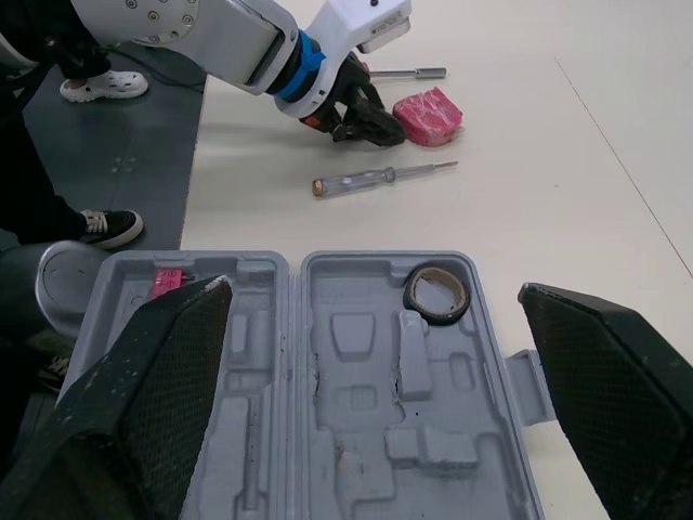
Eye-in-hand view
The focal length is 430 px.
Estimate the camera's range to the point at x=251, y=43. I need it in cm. about 27.5 centimetres
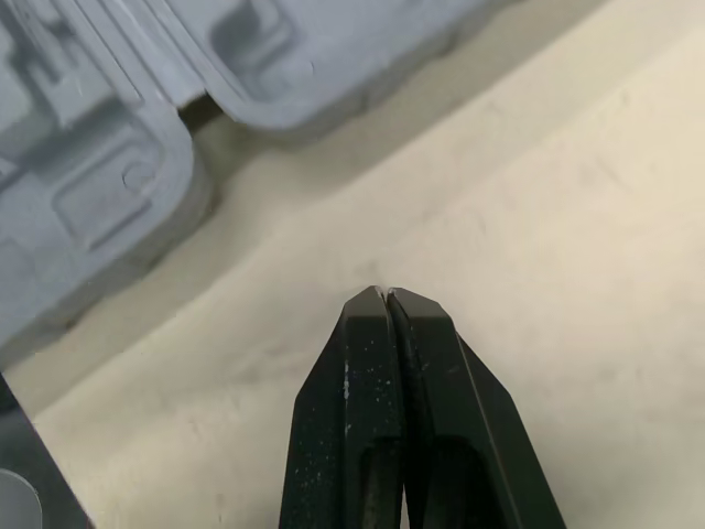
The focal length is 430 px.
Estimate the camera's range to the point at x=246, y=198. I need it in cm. about 10.8 centimetres
